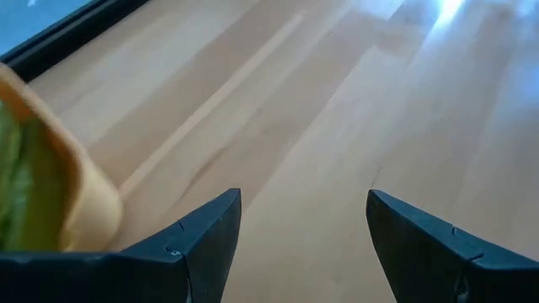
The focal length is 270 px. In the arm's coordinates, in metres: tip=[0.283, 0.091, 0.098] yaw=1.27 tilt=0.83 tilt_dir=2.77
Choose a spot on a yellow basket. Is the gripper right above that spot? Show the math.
Yellow basket: at (93, 219)
Spot straight below the gripper: (274, 246)
Error right in the picture ≈ -0.112 m
Error up in the picture ≈ 0.007 m
Picture right, in the arm's axes = (cos(yaw), sin(yaw)) = (cos(1.27), sin(1.27)) = (0.296, 0.955)
Picture up, in the arm's axes = (-sin(yaw), cos(yaw)) = (-0.955, 0.296)
Move = error right · picture right + error up · picture up = -0.112 · (0.296, 0.955) + 0.007 · (-0.955, 0.296) = (-0.040, -0.105) m
Goal = tip + move = (0.283, 0.091) + (-0.040, -0.105) = (0.243, -0.014) m
Distance to move = √((-0.040)² + (-0.105)²) = 0.112 m
Lined up (within 0.02 m)? 0.112 ≥ 0.02, so no
